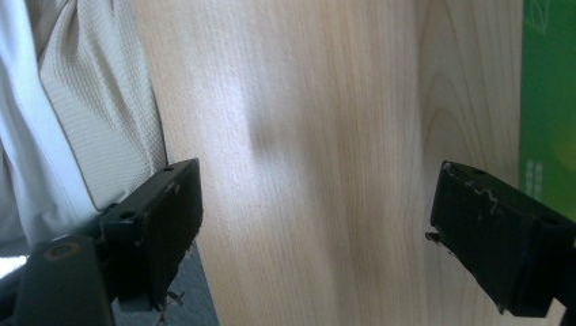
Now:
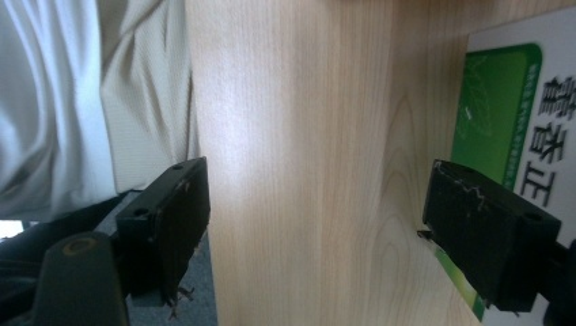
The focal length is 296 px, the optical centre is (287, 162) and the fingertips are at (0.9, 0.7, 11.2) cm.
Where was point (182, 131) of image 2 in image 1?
[154, 125]
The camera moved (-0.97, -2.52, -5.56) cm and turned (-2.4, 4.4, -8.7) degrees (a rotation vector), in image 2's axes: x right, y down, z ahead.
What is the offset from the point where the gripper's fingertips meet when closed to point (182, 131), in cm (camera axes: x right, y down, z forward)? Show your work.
In image 1: (154, 125)
Lens distortion: small
With the camera's turn undone = (154, 125) rotated by (2.4, -4.4, 8.7) degrees = (133, 88)
Disparity in x = 133 - 182 = -49 px
Pixels from centre = 133 - 287 = -154 px
Depth = (focal length × move right - pixels from centre × move ahead) / disparity = (296 × (-0.97) - (-154) × (-5.56)) / (-49) = (-287.12 - 856.24) / (-49) = -1143.36 / (-49) = 23.3 cm
Right of the camera = (x - centre x) × depth / focal length = (182 - 287) × 23.3 / 296 = -8.3 cm
Down from the camera = (y - centre y) × depth / focal length = (131 - 162) × 23.3 / 296 = -2.4 cm
From the fingertips = (right, down, depth) - fingertips = (-8.3, -2.4, 23.3) - (0.9, 0.7, 11.2) = (-9.2, -3.1, 12.1) cm
Between the fingers? no
